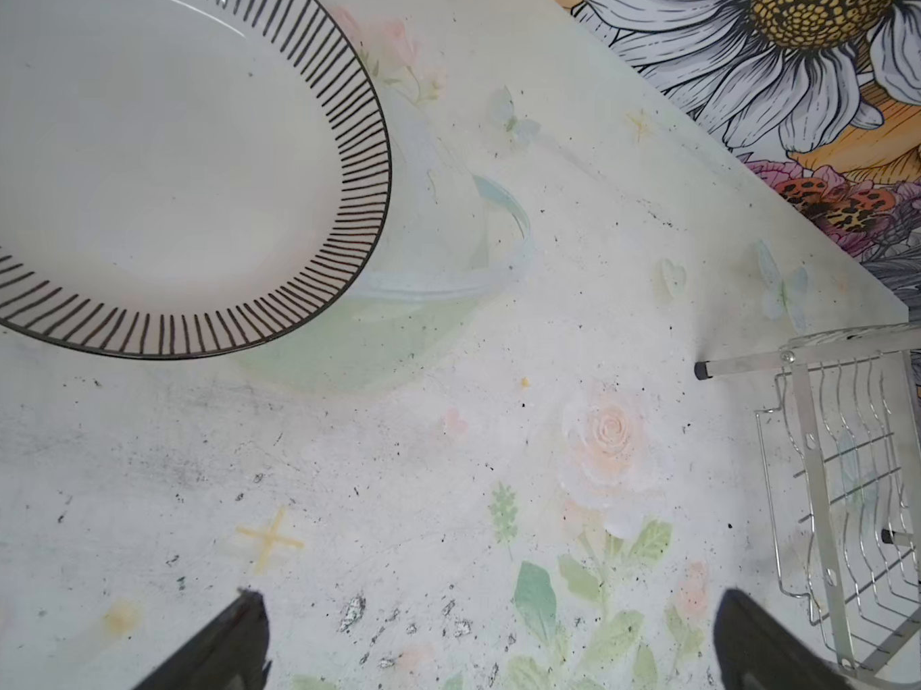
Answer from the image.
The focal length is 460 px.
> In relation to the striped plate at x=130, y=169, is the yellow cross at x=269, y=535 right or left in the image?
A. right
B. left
A
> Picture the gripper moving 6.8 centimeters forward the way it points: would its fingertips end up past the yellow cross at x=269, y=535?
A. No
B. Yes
A
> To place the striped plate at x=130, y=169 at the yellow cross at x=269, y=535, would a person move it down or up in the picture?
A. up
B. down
B
